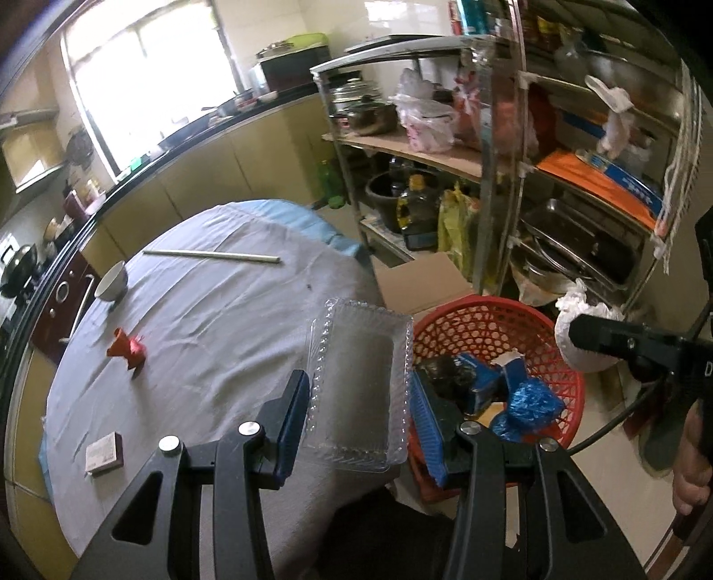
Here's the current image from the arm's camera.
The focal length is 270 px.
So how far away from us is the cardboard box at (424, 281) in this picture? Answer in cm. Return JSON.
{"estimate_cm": 55.0}

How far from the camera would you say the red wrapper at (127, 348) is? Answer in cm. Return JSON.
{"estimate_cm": 30.3}

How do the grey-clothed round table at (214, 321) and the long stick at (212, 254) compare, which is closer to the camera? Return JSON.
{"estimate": "grey-clothed round table"}

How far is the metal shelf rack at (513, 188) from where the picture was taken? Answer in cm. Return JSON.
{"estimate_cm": 46.0}

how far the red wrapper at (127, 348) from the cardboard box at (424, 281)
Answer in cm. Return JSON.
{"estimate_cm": 55.5}

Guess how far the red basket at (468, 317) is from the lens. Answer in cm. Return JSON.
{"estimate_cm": 35.7}

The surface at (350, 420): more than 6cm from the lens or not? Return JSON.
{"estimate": true}

